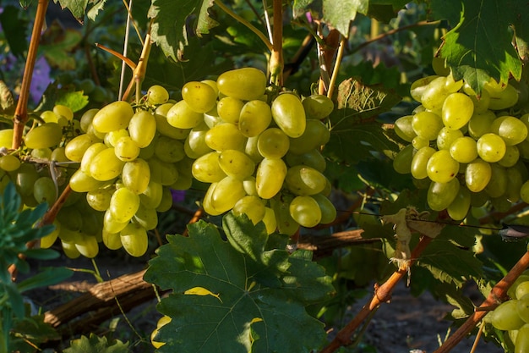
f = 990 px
proximity winner the green grape at column 242, row 84 vs the surface at column 462, row 242 ... The green grape at column 242, row 84.
the surface at column 195, row 93 to the green grape at column 242, row 84 dist ... 0.03m.
the surface at column 166, row 282 ↔ the surface at column 462, row 242 distance ... 0.21m.
distance camera to the surface at column 314, row 135 ... 0.59m.
the surface at column 195, row 93 depth from viewpoint ... 0.59m.
the surface at column 166, row 282 range from camera ... 0.60m.
